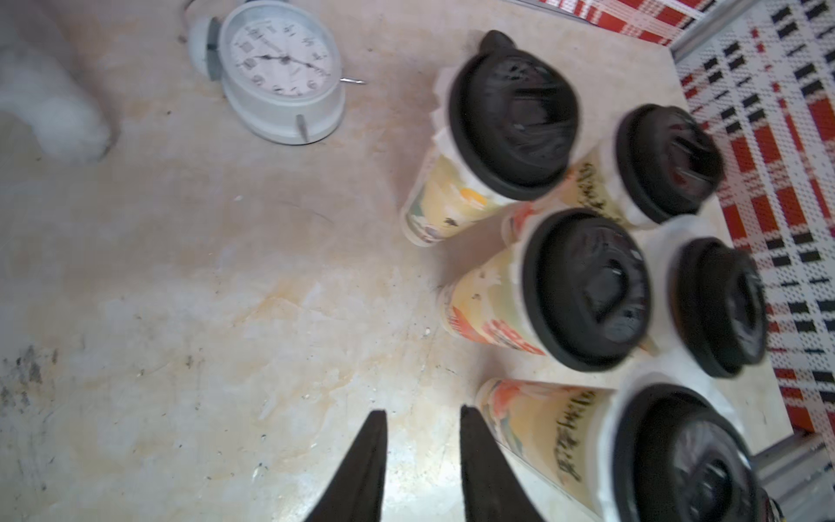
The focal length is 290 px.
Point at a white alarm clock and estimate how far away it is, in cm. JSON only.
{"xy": [281, 67], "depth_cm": 27.4}
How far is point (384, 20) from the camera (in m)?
0.38
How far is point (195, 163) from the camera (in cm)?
27.2
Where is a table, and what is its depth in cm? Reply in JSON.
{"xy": [180, 271], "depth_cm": 25.0}
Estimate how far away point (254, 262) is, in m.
0.27
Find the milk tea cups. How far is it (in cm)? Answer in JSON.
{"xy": [475, 307], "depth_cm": 22.8}
